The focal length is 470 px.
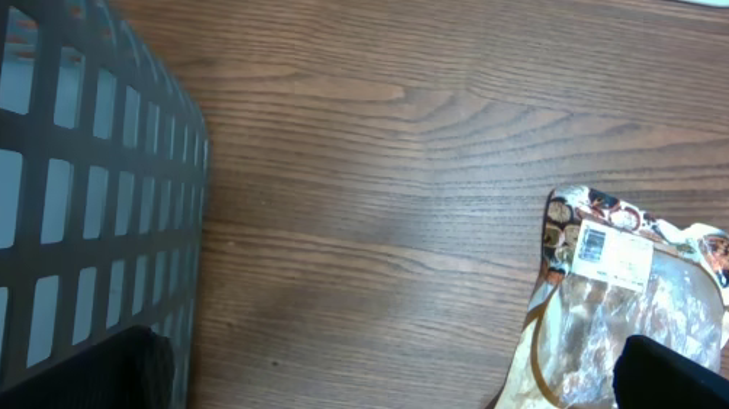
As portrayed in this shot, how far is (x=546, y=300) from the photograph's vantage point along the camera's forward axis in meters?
0.350

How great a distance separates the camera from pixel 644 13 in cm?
35.7

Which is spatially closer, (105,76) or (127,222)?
(105,76)

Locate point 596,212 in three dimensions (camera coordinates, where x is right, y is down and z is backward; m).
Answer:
(0.175, 0.006, -0.347)

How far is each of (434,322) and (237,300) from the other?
0.147m

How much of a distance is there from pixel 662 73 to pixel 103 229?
393 millimetres

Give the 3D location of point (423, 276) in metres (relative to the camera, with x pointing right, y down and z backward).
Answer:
(0.045, 0.054, -0.355)

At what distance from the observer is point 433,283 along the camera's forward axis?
1.162 ft

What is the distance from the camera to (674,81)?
356 millimetres

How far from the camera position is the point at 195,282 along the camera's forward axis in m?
0.337

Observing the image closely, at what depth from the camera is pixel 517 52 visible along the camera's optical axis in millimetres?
358

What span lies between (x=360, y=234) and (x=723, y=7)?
34.3cm

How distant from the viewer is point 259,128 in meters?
0.360

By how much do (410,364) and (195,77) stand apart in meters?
0.270

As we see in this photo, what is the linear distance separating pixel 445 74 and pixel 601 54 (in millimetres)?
126

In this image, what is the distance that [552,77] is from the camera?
35.7 cm

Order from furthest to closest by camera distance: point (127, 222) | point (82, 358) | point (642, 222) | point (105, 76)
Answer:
point (642, 222), point (127, 222), point (105, 76), point (82, 358)

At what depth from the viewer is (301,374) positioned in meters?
0.354

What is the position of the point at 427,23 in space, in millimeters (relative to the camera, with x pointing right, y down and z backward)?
(49, -141, -360)

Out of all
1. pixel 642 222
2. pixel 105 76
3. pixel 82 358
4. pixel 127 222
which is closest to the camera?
pixel 82 358

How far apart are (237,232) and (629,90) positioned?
32.2 centimetres

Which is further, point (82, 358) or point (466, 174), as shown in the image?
point (466, 174)
